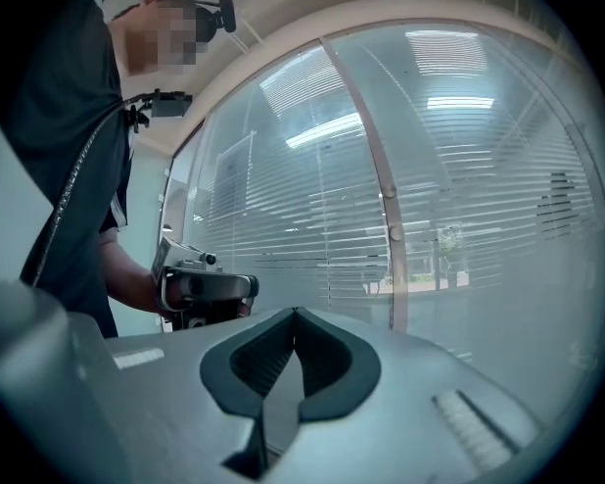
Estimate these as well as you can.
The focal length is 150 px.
In three-dimensional space, how far apart are the spot at pixel x=366, y=274 and the spot at pixel x=191, y=148 in cm? Return JSON.
=> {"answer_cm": 203.0}
What depth would a depth sensor at the camera report for the spot at pixel x=233, y=265 in cm? Return JSON.
=> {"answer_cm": 60.2}
i need the depth for the spot at pixel x=183, y=231
(in cm) Return JSON.
=> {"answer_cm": 88.1}
What's the z-distance of the spot at pixel x=366, y=274 from the camera in cm? Return JSON.
=> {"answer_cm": 36.6}
the depth at the spot at pixel x=401, y=282 in cm? Return JSON.
=> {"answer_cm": 31.7}
